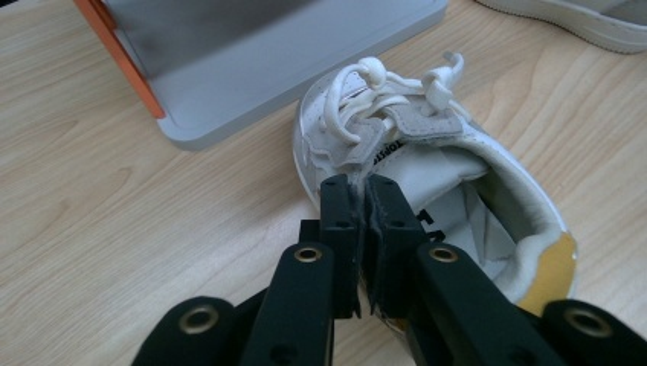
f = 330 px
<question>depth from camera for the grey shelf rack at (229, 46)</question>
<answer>Approx. 10.0 inches.</answer>
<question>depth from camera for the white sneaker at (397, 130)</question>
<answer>Approx. 5.4 inches.</answer>
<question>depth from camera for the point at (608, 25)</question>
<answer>Approx. 9.0 inches.</answer>
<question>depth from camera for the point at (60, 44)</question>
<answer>Approx. 10.9 inches.</answer>
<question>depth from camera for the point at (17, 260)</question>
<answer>Approx. 7.7 inches.</answer>
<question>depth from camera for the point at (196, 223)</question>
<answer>Approx. 7.8 inches.</answer>
